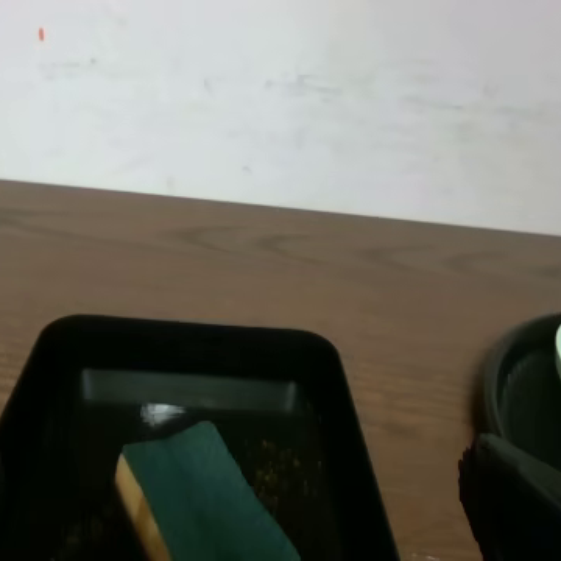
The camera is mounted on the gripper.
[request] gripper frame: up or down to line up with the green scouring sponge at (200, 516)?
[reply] down
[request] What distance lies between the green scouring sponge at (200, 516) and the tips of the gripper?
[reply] ~15.0 centimetres
